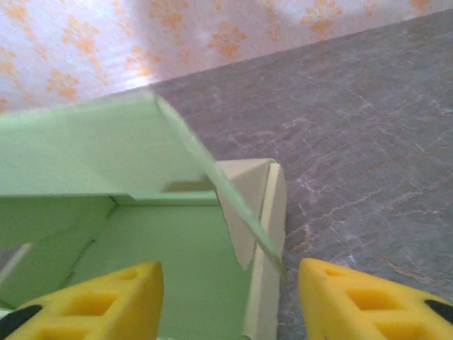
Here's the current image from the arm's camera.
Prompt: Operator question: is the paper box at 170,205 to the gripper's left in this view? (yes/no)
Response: Yes.

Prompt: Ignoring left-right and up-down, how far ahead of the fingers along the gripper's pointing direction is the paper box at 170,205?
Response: 11.9 cm.

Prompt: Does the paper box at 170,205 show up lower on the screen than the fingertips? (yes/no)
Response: No.

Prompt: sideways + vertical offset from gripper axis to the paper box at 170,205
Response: Left: 4.8 cm; down: 5.3 cm.

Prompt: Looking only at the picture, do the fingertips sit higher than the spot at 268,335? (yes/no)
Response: Yes.

